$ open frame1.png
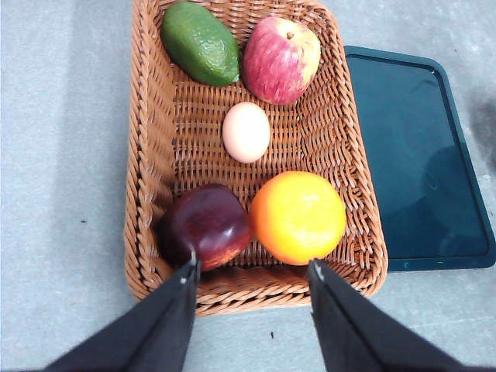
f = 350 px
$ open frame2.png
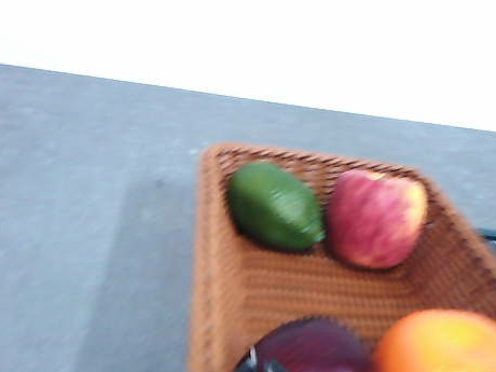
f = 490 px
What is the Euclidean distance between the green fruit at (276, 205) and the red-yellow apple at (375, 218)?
About 7.0 cm.
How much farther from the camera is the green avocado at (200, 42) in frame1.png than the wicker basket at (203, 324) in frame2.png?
8.1 cm.
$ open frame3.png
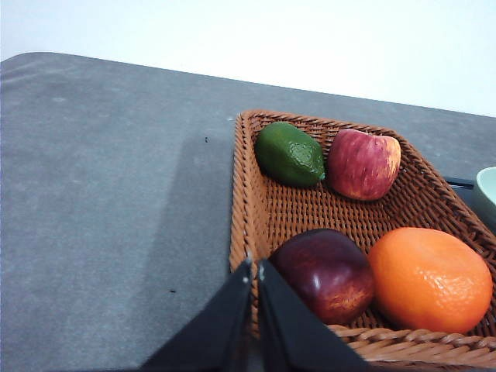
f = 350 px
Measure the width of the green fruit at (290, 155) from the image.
About 5.7 cm.
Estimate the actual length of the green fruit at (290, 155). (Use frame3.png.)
About 8.2 cm.
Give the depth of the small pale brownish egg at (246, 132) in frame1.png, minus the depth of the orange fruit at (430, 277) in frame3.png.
9.4 cm.
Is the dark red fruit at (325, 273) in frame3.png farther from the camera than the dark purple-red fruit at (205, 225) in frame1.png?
No.
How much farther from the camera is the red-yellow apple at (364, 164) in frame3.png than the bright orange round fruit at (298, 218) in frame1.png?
7.0 cm.
